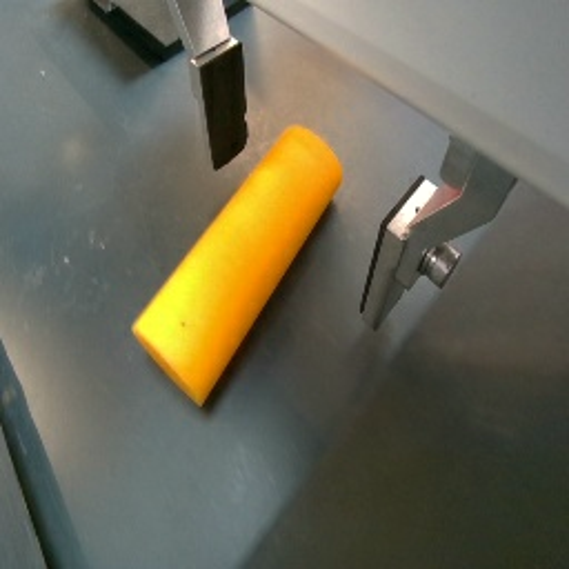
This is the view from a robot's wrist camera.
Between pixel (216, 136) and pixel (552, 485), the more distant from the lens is pixel (216, 136).
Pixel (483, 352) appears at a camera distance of 10.0 cm.
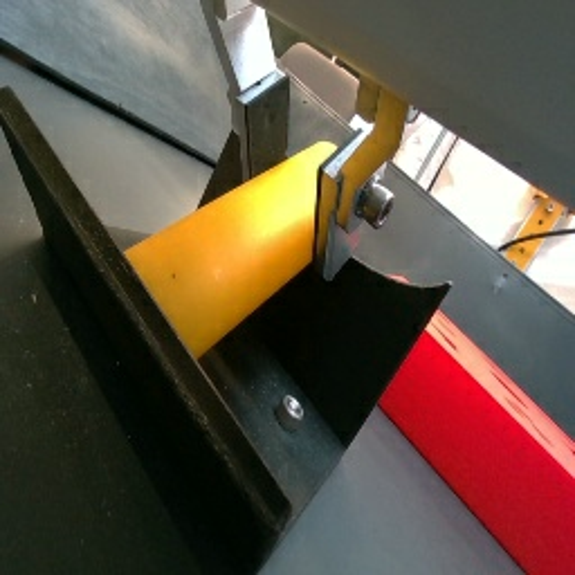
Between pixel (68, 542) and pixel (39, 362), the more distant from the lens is pixel (39, 362).
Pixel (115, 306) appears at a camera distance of 7.8 cm.
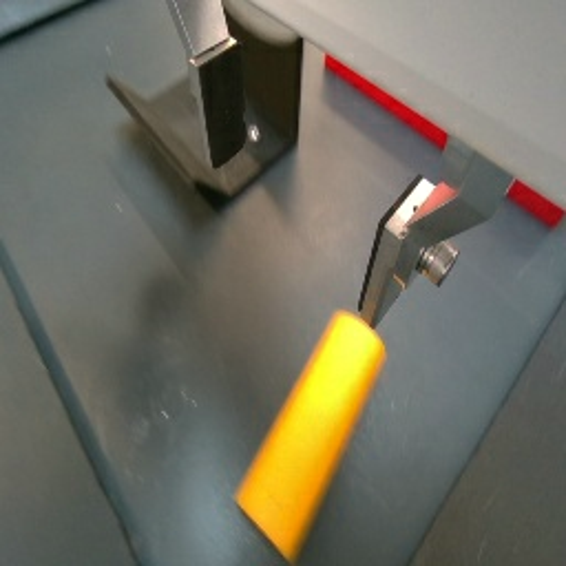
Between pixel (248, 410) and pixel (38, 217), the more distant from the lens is pixel (38, 217).
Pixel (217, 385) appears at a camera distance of 21.1 cm.
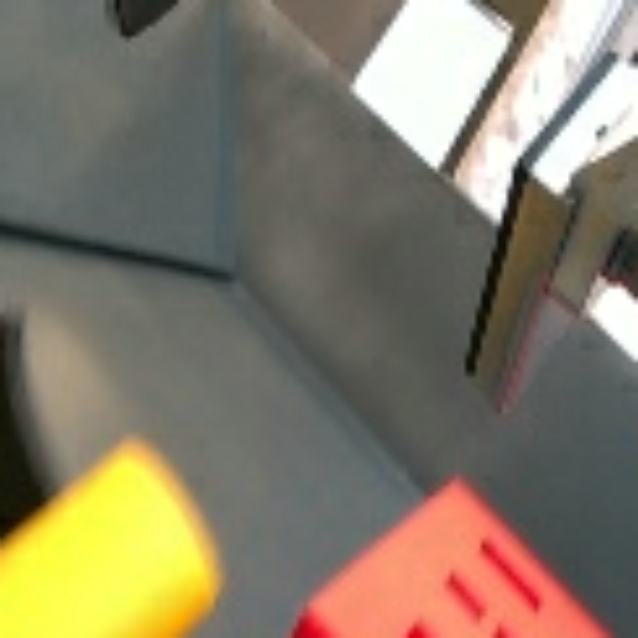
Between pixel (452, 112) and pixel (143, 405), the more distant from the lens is pixel (452, 112).
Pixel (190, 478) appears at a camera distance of 38.1 cm.
